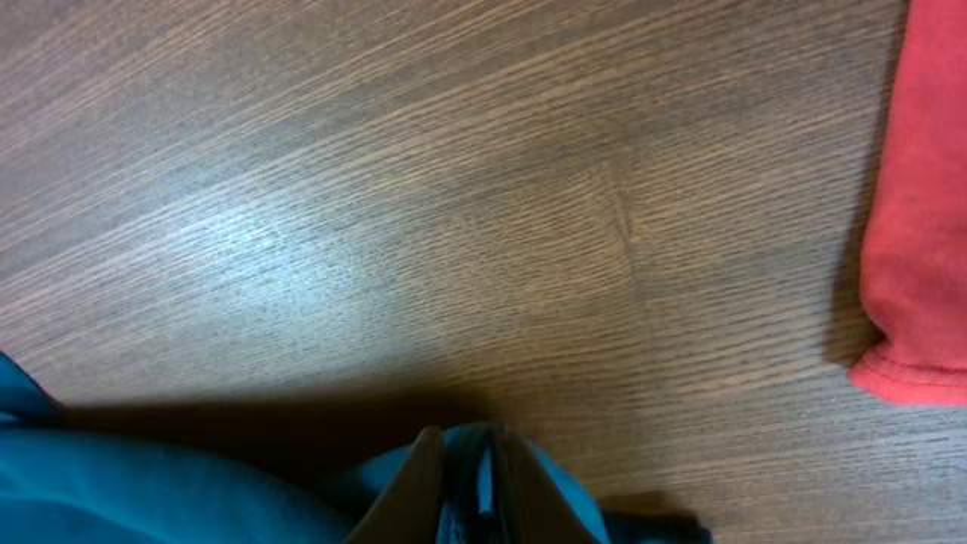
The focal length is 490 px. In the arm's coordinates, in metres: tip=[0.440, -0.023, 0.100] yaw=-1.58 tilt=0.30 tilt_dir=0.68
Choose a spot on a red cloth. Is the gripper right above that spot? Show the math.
Red cloth: at (911, 370)
Spot straight below the gripper: (532, 305)
Gap right in the image: about 0.128 m
Gap up in the image: about -0.011 m
Image right, in the arm's axes = (cos(yaw), sin(yaw)) = (cos(-1.58), sin(-1.58)) = (-0.009, -1.000)
Image up, in the arm's axes = (-sin(yaw), cos(yaw)) = (1.000, -0.009)
Move = gap right * image right + gap up * image up = 0.128 * (-0.009, -1.000) + (-0.011) * (1.000, -0.009) = (-0.012, -0.128) m
Goal = tip + move = (0.440, -0.023) + (-0.012, -0.128) = (0.428, -0.151) m
Distance to move = sqrt((-0.012)^2 + (-0.128)^2) = 0.129 m
Lined up (within 0.02 m)? 0.129 >= 0.02, so no
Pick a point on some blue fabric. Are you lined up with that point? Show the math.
Blue fabric: at (106, 490)
Spot straight below the gripper: (532, 305)
Gap right in the image: about -0.200 m
Gap up in the image: about -0.100 m
Image right, in the arm's axes = (cos(yaw), sin(yaw)) = (cos(-1.58), sin(-1.58)) = (-0.009, -1.000)
Image up, in the arm's axes = (-sin(yaw), cos(yaw)) = (1.000, -0.009)
Move = gap right * image right + gap up * image up = -0.200 * (-0.009, -1.000) + (-0.100) * (1.000, -0.009) = (-0.098, 0.201) m
Goal = tip + move = (0.440, -0.023) + (-0.098, 0.201) = (0.342, 0.178) m
Distance to move = sqrt((-0.098)^2 + 0.201^2) = 0.224 m
Lined up (within 0.02 m)? 0.224 >= 0.02, so no
